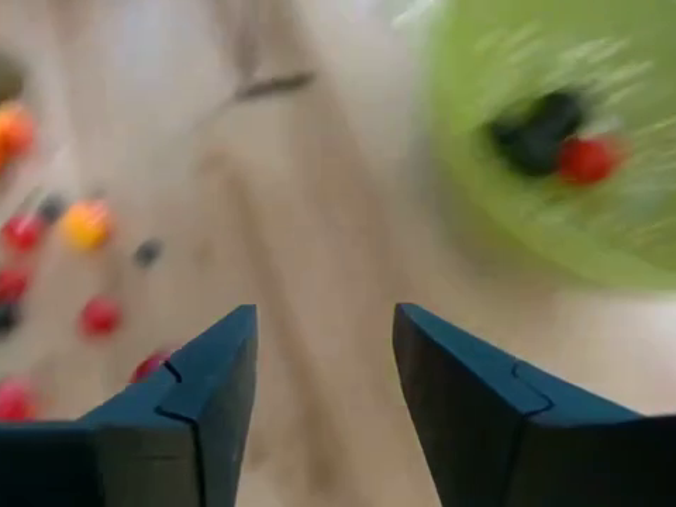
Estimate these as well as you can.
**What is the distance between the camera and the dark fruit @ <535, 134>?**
22.1cm.

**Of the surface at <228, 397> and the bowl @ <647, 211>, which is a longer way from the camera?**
That would be the bowl @ <647, 211>.

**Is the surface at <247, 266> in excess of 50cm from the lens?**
no

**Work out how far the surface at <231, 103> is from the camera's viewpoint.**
39.7cm.

